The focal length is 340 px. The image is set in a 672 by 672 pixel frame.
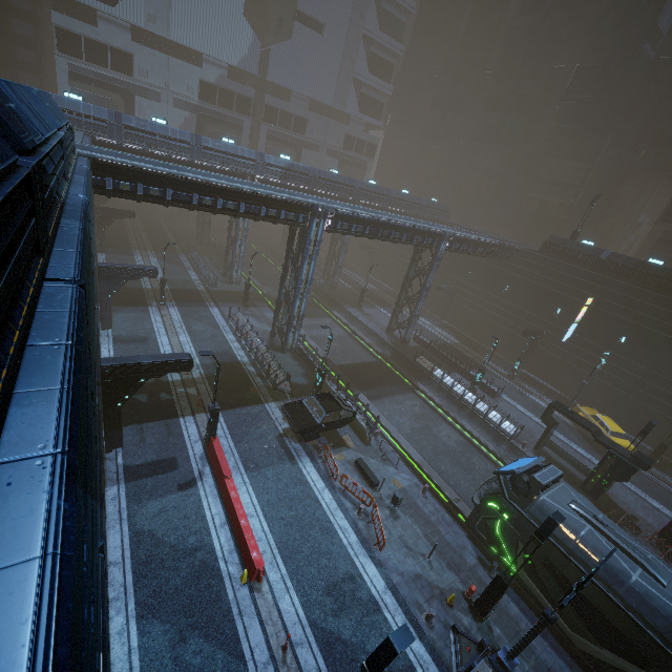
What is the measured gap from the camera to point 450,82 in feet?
190

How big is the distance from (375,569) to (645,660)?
9317mm

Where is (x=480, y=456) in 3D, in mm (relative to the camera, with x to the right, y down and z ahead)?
(10393, 8655, 24188)

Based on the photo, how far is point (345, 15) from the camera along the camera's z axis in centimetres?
5294

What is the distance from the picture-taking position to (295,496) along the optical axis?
1627cm

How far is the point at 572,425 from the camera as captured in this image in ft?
96.2

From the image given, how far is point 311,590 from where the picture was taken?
1281cm

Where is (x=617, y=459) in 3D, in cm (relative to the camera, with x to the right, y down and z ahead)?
(1706, 746, 2033)

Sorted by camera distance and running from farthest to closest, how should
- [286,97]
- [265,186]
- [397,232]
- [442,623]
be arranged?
[286,97] → [397,232] → [265,186] → [442,623]

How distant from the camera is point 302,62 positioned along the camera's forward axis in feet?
174

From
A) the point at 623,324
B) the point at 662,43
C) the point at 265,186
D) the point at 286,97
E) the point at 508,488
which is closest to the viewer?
the point at 508,488

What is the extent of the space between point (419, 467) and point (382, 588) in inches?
337

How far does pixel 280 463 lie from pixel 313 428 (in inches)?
96.2

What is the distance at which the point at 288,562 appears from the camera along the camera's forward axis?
13508 millimetres

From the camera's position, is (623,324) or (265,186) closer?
(265,186)

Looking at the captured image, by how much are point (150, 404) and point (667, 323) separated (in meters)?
39.8

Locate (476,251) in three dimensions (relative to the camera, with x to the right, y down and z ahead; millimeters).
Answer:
(14263, -8600, 34188)

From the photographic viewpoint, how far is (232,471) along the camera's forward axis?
16.6 metres

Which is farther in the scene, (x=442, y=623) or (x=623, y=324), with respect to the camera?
(x=623, y=324)

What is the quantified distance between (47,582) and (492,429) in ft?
93.1

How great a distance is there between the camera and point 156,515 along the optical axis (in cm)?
1385

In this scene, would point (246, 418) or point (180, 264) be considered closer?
point (246, 418)

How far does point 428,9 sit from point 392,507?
83045mm
